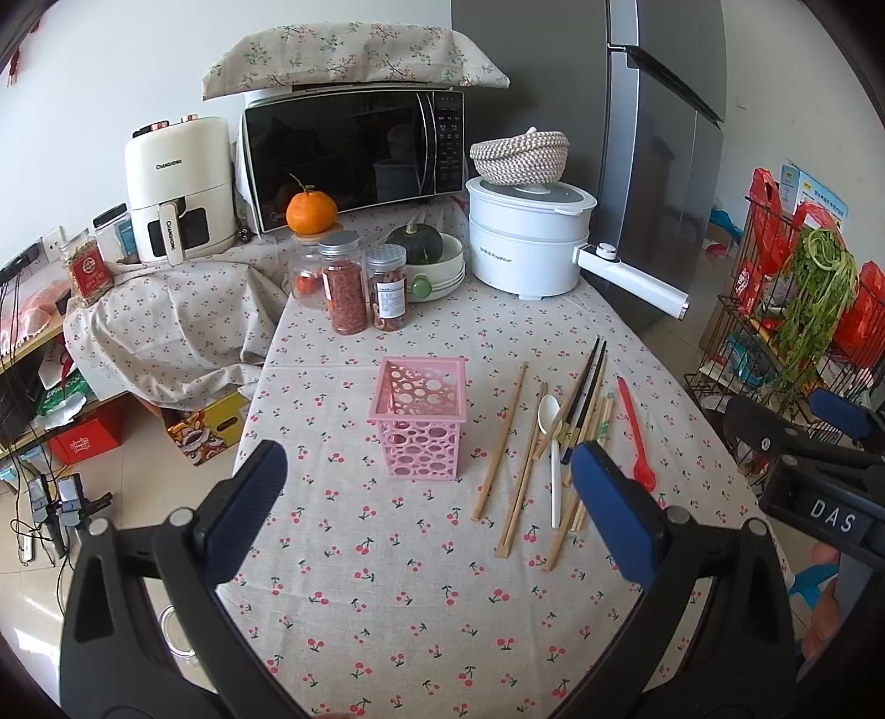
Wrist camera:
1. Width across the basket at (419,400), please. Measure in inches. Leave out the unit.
3.0
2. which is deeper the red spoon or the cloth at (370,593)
red spoon
